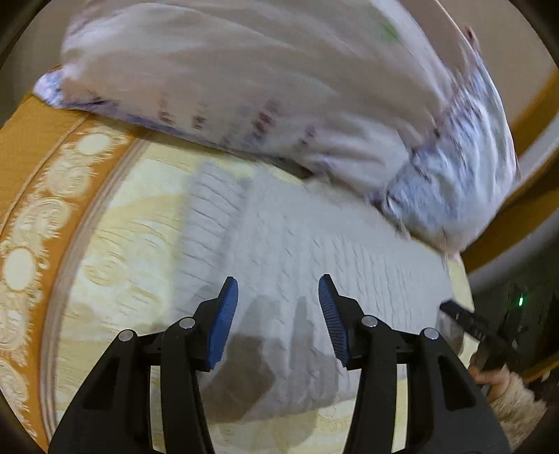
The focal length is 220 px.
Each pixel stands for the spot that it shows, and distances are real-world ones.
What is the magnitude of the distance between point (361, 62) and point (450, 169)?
249 mm

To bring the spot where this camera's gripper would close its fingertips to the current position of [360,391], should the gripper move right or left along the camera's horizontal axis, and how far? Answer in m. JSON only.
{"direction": "right", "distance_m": 0.025}

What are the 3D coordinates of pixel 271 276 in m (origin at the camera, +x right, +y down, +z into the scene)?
(-0.006, 0.038, 0.163)

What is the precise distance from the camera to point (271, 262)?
0.170 metres

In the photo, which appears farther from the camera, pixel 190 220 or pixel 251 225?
pixel 251 225

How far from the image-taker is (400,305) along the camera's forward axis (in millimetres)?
228

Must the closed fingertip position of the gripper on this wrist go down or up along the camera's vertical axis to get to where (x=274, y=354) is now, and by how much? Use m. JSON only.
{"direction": "down", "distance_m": 0.053}

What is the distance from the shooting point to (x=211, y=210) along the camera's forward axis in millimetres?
168

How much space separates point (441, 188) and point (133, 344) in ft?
1.376

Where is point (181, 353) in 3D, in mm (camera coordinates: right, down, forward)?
(-34, 45, 61)

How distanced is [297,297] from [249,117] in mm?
173

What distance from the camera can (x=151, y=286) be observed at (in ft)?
0.406

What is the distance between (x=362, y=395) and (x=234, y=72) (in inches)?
8.46

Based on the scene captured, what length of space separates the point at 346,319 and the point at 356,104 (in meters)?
0.213

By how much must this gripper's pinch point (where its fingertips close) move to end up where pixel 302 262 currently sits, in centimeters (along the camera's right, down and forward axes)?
(2.1, -0.4, 5.5)

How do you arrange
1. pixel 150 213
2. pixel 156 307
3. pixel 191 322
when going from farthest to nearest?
1. pixel 150 213
2. pixel 156 307
3. pixel 191 322

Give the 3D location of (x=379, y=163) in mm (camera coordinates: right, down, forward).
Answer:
(134, -85, 255)

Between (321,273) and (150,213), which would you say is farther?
(321,273)

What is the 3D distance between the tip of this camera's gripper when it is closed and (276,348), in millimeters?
50

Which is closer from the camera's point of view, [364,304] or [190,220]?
[190,220]

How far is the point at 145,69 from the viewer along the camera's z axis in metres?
0.125

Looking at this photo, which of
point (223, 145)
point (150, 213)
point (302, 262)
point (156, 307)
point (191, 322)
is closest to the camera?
point (191, 322)

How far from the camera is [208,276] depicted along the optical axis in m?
0.141

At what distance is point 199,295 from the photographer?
0.437ft

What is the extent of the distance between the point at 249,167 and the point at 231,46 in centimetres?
13.1

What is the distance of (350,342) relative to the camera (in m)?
0.070

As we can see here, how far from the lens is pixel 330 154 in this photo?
0.244 metres
